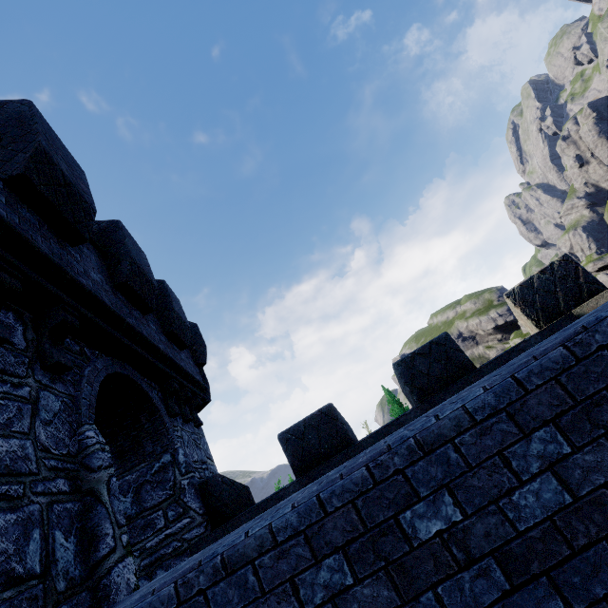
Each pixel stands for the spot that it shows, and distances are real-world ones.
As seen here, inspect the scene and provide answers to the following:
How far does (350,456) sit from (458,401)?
14.1 ft

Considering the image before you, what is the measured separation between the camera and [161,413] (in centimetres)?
669

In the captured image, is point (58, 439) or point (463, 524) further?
point (58, 439)

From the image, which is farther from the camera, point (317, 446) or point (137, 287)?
point (137, 287)

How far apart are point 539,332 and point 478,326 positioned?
79180 mm

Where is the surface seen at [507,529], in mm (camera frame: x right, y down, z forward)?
(1167, 1292, 1740)

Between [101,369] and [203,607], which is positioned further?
[101,369]

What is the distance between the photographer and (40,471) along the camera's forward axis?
9.93ft

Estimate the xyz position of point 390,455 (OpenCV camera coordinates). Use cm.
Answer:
(57, 100, 200)

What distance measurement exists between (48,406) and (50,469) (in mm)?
751

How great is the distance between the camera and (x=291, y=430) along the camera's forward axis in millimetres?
6367

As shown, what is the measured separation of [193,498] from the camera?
20.2ft

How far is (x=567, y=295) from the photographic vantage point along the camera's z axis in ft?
19.6

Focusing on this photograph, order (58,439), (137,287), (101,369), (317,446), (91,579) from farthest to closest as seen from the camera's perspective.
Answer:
(137,287) → (317,446) → (101,369) → (58,439) → (91,579)

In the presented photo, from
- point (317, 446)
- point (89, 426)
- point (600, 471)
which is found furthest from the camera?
point (317, 446)

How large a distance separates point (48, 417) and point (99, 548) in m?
1.51

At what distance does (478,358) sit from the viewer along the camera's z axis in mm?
74812

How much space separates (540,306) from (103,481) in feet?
25.8

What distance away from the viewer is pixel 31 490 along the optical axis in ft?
9.32

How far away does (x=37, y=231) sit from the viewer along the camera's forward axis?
13.5 ft

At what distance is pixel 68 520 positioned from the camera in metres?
3.09

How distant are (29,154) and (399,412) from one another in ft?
120

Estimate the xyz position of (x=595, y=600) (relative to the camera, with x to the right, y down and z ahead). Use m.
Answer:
(1.50, 1.53, 1.57)
